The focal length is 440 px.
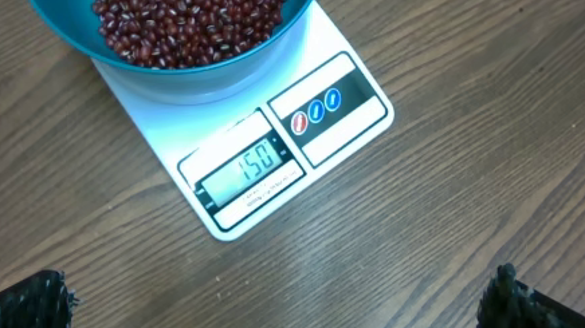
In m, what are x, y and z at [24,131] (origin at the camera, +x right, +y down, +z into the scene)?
(-0.189, -0.023, 0.301)

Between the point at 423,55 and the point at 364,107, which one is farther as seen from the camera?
the point at 423,55

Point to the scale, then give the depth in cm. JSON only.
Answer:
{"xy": [350, 133], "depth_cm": 30.3}

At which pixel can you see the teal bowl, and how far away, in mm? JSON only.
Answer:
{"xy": [50, 11], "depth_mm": 218}

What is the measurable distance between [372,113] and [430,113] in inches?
2.03

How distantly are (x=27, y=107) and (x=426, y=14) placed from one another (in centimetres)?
30.6

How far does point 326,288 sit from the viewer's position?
303mm

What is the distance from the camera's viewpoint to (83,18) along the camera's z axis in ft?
0.841

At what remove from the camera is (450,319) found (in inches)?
12.06

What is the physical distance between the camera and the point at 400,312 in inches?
11.99

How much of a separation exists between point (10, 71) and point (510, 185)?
375 millimetres

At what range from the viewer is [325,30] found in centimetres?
30.5

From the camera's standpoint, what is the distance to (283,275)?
301 mm

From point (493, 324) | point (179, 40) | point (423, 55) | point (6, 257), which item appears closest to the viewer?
point (493, 324)

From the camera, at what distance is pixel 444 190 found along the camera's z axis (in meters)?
0.319

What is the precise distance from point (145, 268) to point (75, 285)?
0.153 feet

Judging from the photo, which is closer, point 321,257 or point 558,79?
point 321,257

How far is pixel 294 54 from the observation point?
11.81 inches

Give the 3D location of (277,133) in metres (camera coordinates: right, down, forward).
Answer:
(-0.011, -0.021, 0.295)
